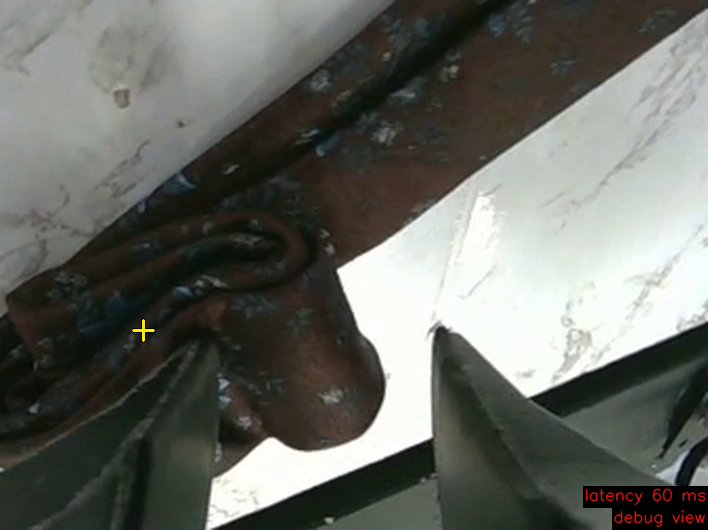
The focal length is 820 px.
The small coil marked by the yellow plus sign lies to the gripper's left.
